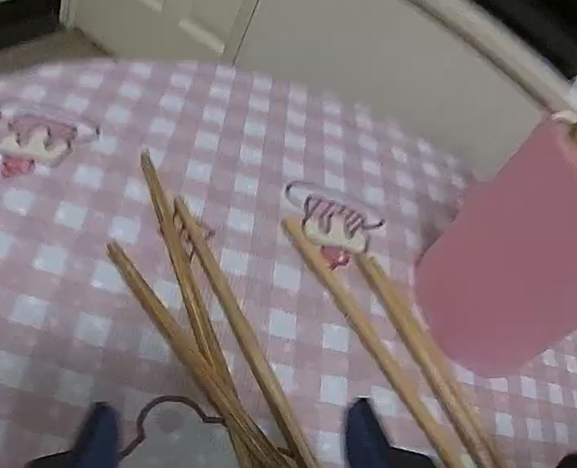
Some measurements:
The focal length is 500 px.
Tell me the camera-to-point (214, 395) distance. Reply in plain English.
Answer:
About 6.6 inches from the camera.
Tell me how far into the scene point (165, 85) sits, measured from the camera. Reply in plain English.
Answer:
The camera is 10.8 inches from point (165, 85).
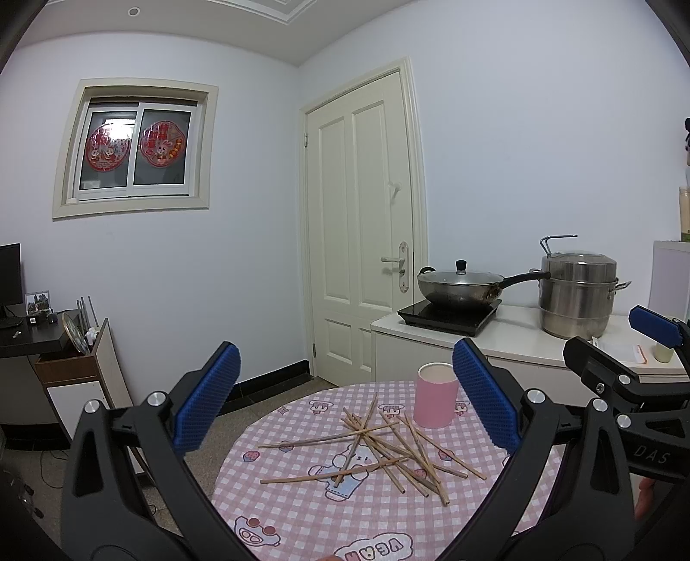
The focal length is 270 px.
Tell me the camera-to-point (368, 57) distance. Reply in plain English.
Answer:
About 51.6 inches from the camera.
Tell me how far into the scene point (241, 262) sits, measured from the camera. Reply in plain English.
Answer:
The camera is 63.6 inches from point (241, 262).
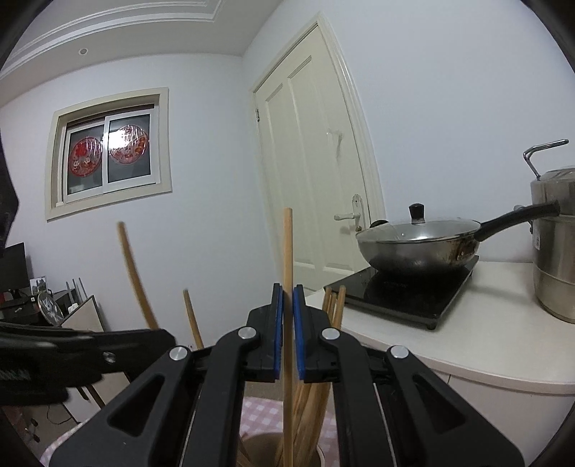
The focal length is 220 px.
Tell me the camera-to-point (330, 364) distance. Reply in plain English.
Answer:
About 2.7 inches from the camera.
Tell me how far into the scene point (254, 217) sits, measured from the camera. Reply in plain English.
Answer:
The camera is 63.8 inches from point (254, 217).
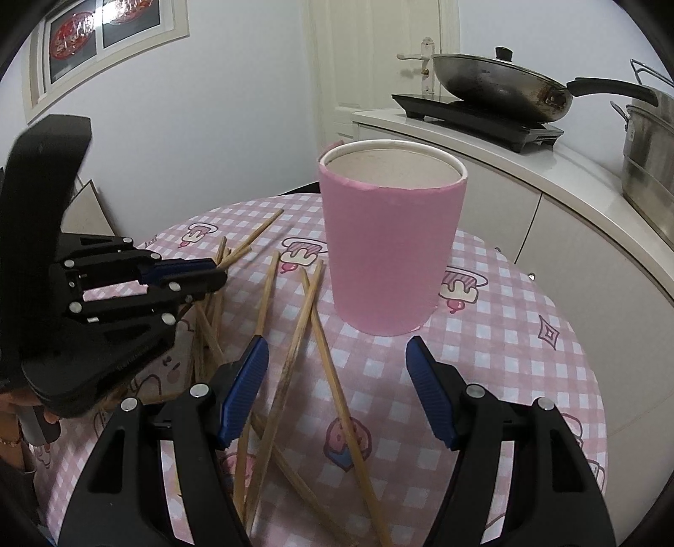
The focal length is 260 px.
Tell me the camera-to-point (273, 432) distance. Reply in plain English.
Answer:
About 4.8 inches from the camera.
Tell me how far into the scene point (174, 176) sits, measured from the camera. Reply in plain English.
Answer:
The camera is 46.3 inches from point (174, 176).
